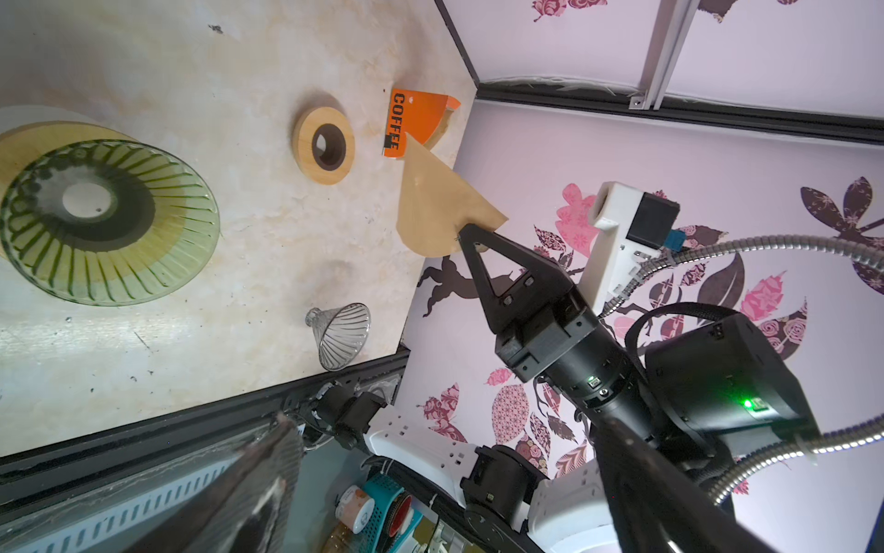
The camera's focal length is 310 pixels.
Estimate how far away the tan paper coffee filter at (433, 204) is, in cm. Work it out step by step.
Real size: about 7.2 cm
Opposite edges: (403, 242), (458, 175)
Size in the image = sqrt((458 - 403)^2 + (242 - 175)^2) = 87 px
Depth = focal length * real size / size in the image = 310 * 7.2 / 87 = 25.7 cm
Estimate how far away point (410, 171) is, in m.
0.241
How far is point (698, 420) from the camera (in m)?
0.195
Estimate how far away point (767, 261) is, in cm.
61.6
